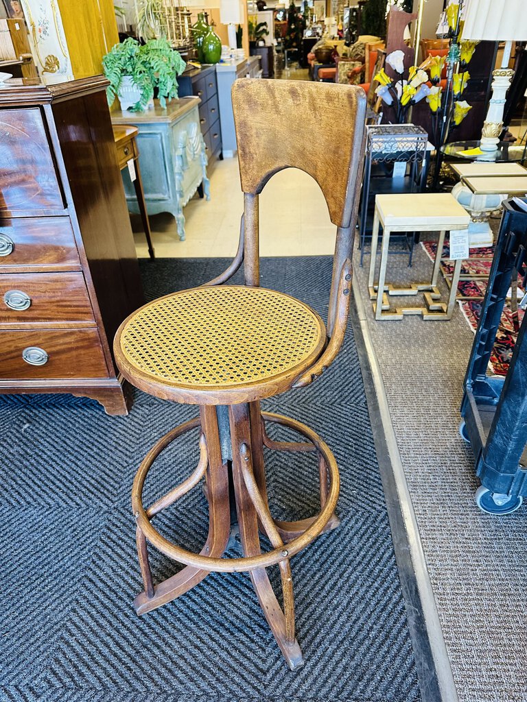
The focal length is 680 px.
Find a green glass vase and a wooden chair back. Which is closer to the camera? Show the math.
Green glass vase: at (200, 35), depth ≈ 484.4 cm
Wooden chair back: at (305, 147), depth ≈ 124.1 cm
Depths: 124.1 < 484.4
Closer to the camera: wooden chair back
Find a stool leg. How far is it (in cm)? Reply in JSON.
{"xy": [252, 537], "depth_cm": 141.4}
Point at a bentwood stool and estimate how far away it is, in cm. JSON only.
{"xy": [250, 352], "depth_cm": 119.7}
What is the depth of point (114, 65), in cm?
294.4
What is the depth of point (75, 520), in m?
1.717
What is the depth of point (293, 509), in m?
1.720
